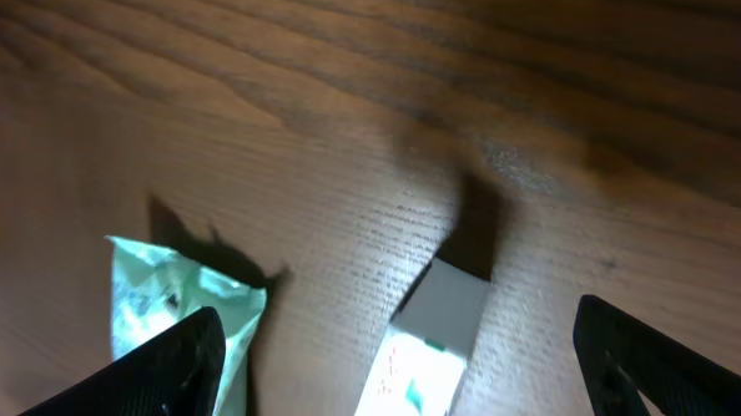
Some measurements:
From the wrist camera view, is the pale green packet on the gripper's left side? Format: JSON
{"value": true}
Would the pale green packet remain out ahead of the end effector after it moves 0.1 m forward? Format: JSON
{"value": false}
